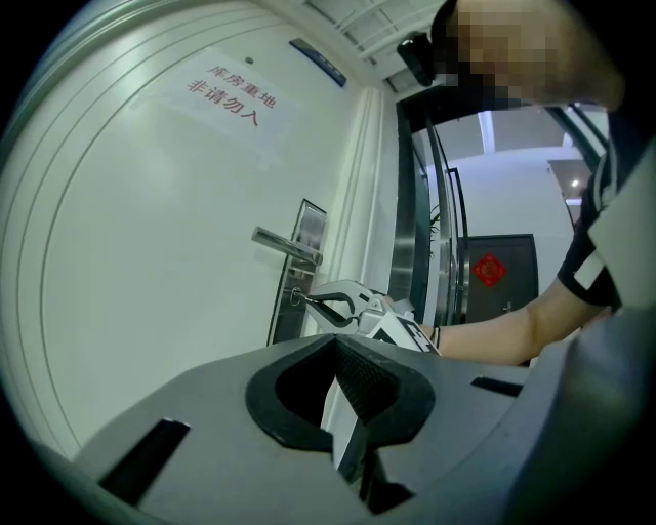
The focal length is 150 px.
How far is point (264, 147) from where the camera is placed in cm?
26.2

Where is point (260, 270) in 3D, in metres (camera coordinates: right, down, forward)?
(-0.126, 0.016, 0.271)

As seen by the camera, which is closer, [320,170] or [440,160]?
[320,170]

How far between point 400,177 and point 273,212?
26.81 inches

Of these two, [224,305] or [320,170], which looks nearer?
[224,305]

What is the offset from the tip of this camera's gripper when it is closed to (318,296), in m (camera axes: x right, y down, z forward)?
(-0.025, 0.002, 0.131)

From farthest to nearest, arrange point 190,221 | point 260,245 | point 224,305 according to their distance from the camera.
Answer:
point 260,245
point 224,305
point 190,221

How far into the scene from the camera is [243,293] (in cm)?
24.8

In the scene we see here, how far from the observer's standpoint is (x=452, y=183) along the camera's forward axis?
129.3cm

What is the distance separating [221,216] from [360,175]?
0.38m

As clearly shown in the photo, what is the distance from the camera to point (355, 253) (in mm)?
383

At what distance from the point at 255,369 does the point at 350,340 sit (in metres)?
0.06

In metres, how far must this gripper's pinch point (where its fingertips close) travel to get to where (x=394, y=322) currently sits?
0.06

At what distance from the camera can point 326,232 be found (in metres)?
0.37

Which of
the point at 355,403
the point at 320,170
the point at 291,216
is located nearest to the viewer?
the point at 355,403

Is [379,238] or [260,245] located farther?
[379,238]

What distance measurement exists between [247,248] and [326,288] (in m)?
0.15

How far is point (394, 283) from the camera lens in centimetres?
53.7

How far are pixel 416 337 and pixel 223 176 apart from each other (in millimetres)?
359

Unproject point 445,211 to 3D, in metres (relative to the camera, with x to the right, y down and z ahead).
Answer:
(0.471, -0.203, 0.526)

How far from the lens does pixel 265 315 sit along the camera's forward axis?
0.900 ft

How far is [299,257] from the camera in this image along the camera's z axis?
0.888ft

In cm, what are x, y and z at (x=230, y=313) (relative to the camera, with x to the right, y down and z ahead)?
(-17.0, 8.9, 23.1)

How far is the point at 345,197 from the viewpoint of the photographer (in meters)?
0.39

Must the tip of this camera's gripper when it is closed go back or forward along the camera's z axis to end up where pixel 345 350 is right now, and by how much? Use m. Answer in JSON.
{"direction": "back", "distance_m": 0.021}

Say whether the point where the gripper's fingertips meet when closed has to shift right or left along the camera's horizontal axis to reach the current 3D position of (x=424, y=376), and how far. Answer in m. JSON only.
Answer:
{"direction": "right", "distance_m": 0.035}

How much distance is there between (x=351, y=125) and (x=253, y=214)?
1.680ft
